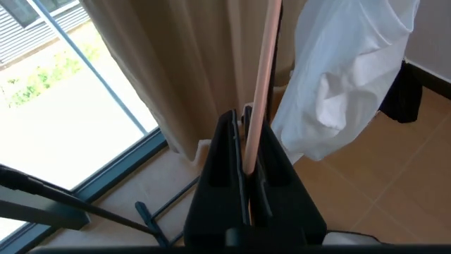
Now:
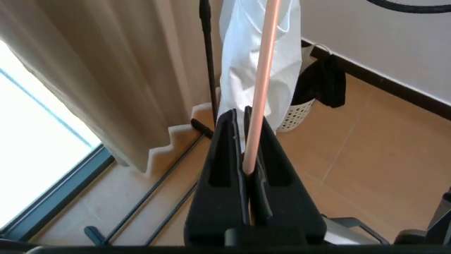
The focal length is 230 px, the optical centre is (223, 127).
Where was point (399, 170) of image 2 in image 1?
out of view
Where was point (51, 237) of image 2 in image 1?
[108, 205]
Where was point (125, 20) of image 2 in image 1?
[198, 16]
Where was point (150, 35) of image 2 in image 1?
[217, 31]
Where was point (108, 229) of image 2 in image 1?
[155, 208]
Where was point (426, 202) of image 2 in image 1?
out of view
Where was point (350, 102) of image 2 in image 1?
[424, 119]
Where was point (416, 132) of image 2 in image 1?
out of view
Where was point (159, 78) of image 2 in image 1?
[219, 73]
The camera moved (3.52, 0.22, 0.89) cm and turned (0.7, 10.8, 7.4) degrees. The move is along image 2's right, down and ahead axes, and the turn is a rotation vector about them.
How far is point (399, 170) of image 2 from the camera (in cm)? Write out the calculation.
Match in image 1: out of view, so can't triangulate
Estimated depth ≈ 116.8 cm
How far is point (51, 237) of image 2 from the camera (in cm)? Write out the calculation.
Match in image 1: (108, 205)
Lens distortion: small
Corrected for the turn = (108, 205) rotated by (-0.7, -10.8, -7.4) degrees = (60, 237)
Disparity in x = 60 − 51 = 9 px, too small to triangulate
Estimated depth ≈ 108.3 cm
